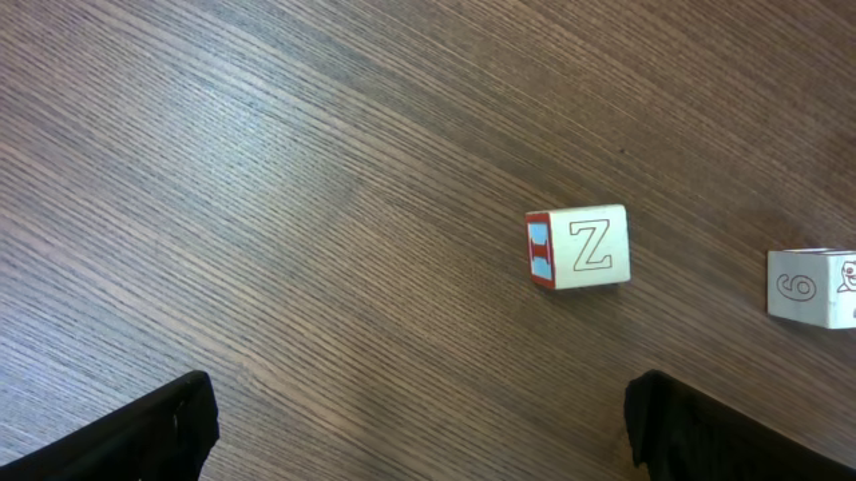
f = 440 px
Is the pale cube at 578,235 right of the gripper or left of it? right
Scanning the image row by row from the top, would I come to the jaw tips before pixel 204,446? yes
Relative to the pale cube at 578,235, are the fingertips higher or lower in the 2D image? lower
